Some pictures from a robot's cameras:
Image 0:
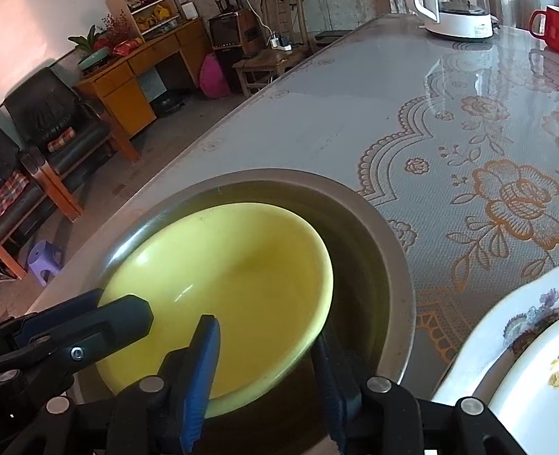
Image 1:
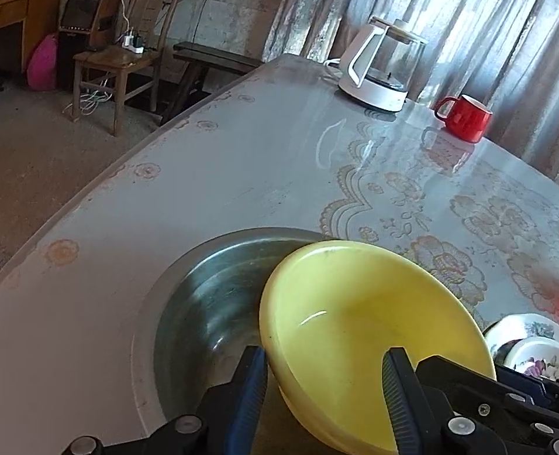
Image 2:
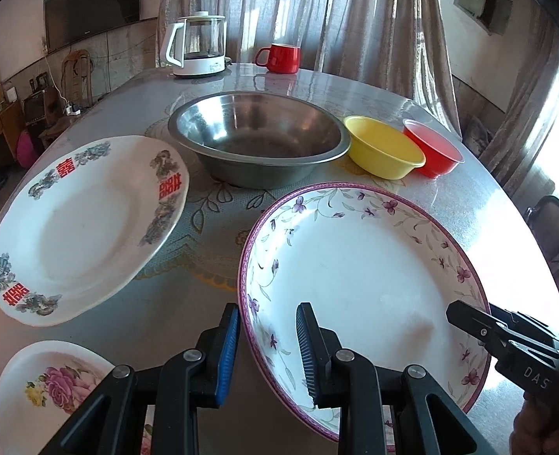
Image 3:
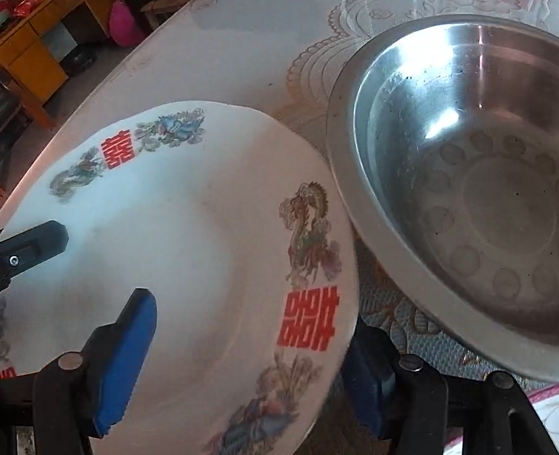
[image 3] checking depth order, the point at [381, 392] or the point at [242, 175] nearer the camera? The point at [381, 392].
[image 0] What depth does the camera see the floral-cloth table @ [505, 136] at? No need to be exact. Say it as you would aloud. Nine inches.
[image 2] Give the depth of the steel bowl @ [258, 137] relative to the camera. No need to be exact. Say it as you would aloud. Ten inches.
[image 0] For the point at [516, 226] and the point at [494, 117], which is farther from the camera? The point at [494, 117].
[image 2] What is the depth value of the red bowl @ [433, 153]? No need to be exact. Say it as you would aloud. Eleven inches.
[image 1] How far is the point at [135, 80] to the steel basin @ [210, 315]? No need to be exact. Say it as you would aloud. Eighty-eight inches.
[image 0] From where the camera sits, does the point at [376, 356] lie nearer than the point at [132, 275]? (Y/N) Y.
